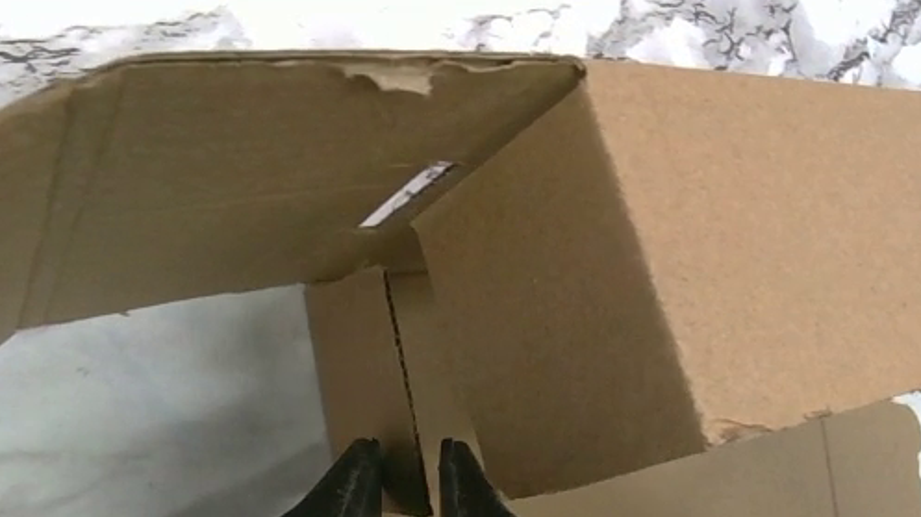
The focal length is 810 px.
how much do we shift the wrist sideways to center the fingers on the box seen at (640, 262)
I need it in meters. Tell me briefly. 0.029 m to the right or so.
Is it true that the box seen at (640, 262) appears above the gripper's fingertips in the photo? Yes.
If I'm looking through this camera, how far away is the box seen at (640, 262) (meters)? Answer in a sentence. The depth is 0.093 m.
